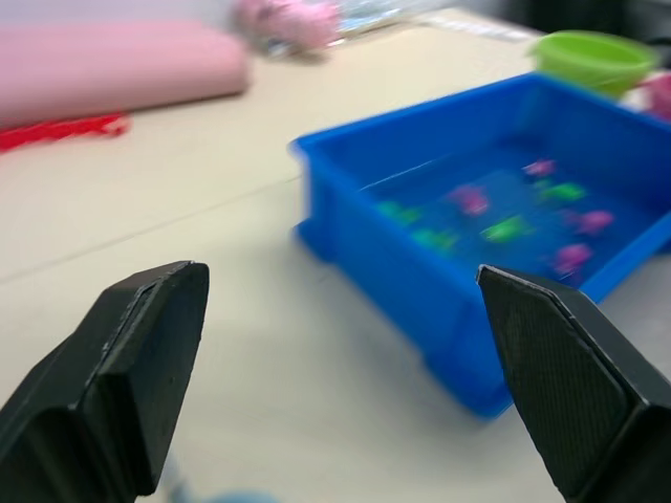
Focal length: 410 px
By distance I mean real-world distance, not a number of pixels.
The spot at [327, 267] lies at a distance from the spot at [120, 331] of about 0.225m.
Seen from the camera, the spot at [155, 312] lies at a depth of 0.066m.
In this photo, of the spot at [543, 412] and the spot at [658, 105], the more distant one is the spot at [658, 105].
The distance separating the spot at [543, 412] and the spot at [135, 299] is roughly 0.072m.
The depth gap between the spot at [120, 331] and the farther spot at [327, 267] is 0.224m.
